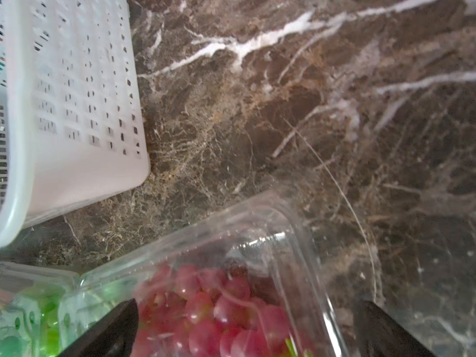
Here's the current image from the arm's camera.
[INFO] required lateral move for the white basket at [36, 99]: Left.
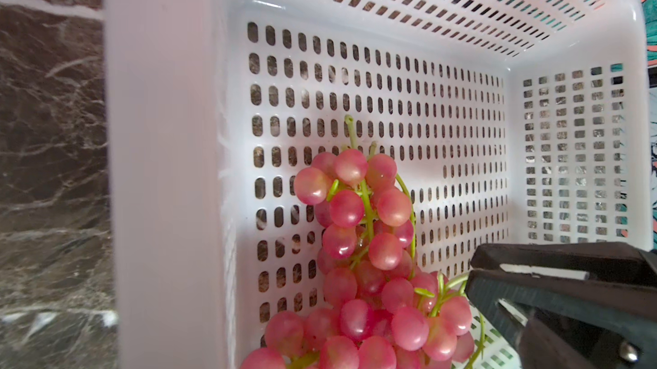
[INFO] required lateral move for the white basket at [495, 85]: Right.
